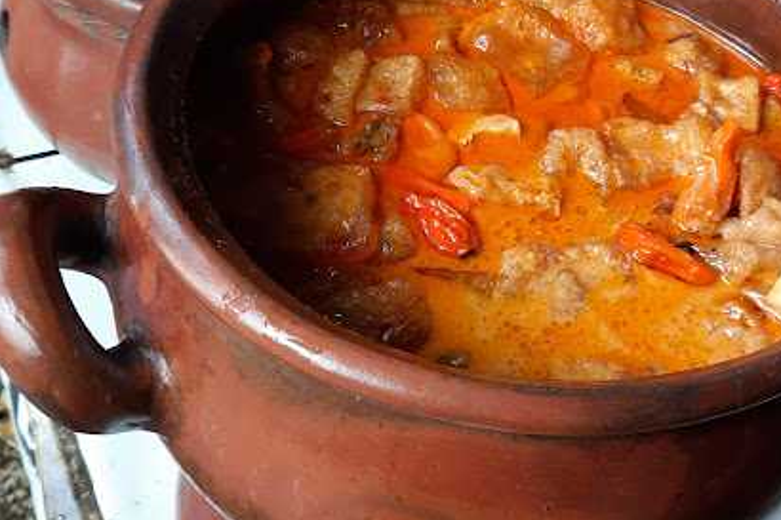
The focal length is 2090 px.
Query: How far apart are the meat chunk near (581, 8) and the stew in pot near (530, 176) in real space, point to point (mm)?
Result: roughly 89 mm
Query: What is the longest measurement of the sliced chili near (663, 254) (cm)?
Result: roughly 4.0 cm
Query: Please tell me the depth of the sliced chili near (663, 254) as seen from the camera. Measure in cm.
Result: roughly 76.9 cm
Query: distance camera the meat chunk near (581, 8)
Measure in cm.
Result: roughly 84.0 cm
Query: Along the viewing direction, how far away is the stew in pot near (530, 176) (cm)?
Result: roughly 79.1 cm
